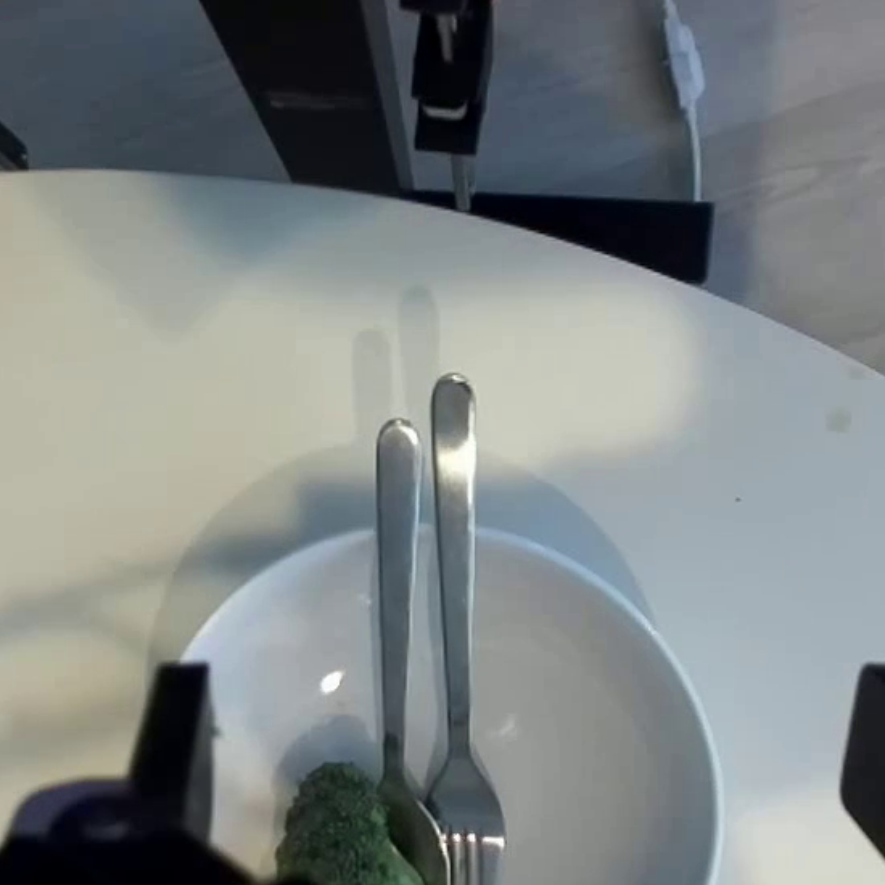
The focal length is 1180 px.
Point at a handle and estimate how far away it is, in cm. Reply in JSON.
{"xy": [449, 393], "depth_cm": 40.4}
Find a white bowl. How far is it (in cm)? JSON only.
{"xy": [592, 736], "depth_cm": 41.1}
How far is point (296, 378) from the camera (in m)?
0.421
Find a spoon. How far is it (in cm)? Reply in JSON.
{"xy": [414, 832], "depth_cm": 41.3}
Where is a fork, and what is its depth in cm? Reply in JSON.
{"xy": [464, 795], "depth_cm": 41.6}
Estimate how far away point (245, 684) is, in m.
0.423
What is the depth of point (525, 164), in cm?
121.4
